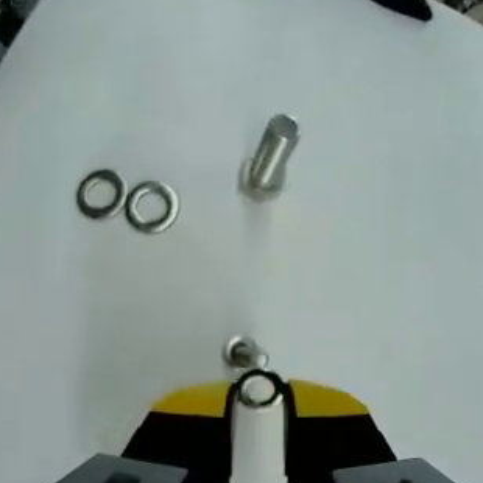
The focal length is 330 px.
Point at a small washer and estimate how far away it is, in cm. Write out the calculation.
Location: (150, 187)
Opposite edges: (126, 208), (178, 208)
Span in the image = 178 - 126 = 52 px
Physical span ≈ 3.4 cm
Depth = focal length × physical span / span in the image = 330 × 3.4 / 52 = 21.6 cm
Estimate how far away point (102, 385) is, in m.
0.17
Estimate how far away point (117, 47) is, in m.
0.24
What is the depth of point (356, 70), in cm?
28.2
